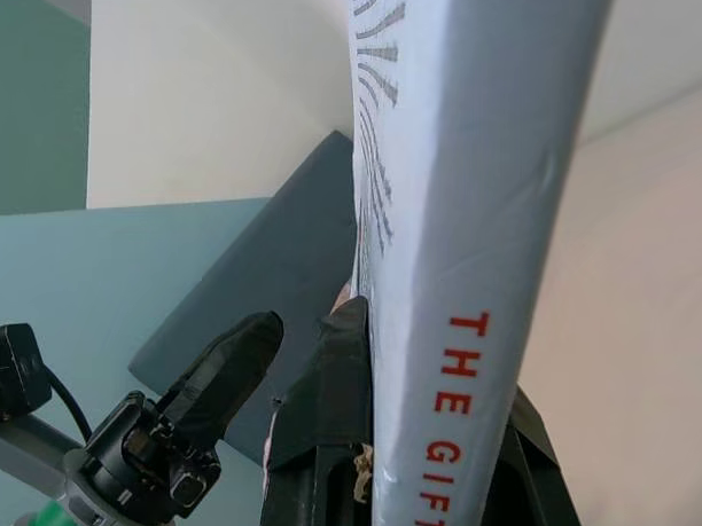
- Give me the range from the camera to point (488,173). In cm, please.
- Looks like 5.8 centimetres.
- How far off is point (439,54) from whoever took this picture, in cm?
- I'd say 5.6 centimetres.
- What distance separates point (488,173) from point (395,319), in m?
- Looks like 0.024 metres.
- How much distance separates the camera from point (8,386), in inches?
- It's about 9.3 inches away.
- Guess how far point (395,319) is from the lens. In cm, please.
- About 6.6 centimetres from the camera.
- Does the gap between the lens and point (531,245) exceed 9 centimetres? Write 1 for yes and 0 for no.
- 0
